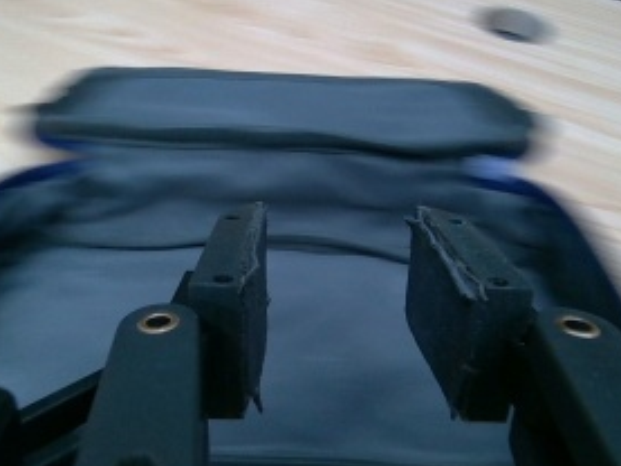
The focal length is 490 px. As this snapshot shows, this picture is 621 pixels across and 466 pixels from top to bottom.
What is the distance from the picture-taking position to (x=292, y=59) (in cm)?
29.5

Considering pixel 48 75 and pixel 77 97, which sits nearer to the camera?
pixel 77 97

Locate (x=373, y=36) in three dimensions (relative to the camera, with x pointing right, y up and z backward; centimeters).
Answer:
(4.1, 12.8, -31.7)

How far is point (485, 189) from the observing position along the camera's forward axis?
0.711 ft

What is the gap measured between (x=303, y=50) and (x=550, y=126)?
15.0 cm

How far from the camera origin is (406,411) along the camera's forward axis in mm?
155

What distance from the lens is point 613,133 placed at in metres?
0.267

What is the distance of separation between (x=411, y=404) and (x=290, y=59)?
21.6cm

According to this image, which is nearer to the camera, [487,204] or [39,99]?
[487,204]

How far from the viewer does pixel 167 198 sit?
201 millimetres

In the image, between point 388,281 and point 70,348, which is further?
point 388,281

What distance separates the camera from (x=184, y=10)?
326mm

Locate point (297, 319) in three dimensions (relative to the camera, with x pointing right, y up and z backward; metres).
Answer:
(-0.005, -0.032, -0.180)

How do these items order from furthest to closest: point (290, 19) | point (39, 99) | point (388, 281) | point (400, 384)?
point (290, 19) > point (39, 99) > point (388, 281) > point (400, 384)

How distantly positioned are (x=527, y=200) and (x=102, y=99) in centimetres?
19.9

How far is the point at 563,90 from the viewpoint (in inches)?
11.43

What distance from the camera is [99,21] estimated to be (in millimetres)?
311

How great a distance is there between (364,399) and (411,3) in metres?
0.295

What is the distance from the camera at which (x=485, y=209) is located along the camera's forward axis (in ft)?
0.700

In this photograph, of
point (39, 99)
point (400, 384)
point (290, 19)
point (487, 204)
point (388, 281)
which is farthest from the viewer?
point (290, 19)

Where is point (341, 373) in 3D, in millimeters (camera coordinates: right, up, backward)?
(11, -48, -168)

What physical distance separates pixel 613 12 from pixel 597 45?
5.9 cm

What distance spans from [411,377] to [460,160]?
10.5cm
